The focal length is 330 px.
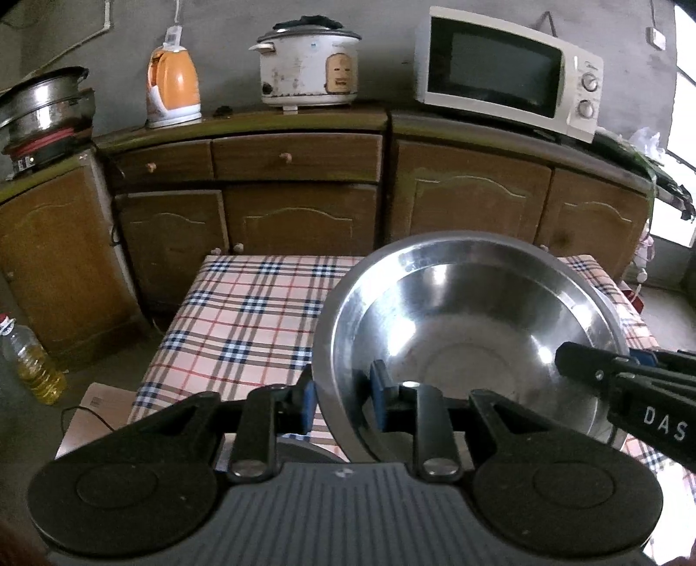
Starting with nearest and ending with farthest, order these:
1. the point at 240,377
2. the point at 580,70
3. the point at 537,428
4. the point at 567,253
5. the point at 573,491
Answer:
1. the point at 573,491
2. the point at 537,428
3. the point at 240,377
4. the point at 580,70
5. the point at 567,253

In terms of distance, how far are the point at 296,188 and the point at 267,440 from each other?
2.250ft

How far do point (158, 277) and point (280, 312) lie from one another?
24.24 inches

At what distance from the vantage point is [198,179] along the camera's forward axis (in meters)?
0.67

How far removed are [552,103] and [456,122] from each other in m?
0.27

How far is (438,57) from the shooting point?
0.54m

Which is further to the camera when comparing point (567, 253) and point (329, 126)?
point (567, 253)

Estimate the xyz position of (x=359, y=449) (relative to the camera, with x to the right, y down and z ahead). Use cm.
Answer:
(0.5, 5.8, 11.3)

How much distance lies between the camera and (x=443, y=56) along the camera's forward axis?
0.54 metres

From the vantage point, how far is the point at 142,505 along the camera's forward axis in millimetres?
42

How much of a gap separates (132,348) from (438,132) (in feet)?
3.80

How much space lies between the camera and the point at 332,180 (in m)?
0.66

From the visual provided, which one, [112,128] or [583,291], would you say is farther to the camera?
[112,128]

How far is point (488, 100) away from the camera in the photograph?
1.915ft

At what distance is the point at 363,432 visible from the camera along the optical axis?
127mm

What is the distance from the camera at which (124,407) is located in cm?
46.0

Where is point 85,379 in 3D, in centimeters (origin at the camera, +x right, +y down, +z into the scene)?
(-91.7, 28.9, 83.8)

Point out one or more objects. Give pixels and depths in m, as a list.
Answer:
- steel basin (470, 330): 0.188 m
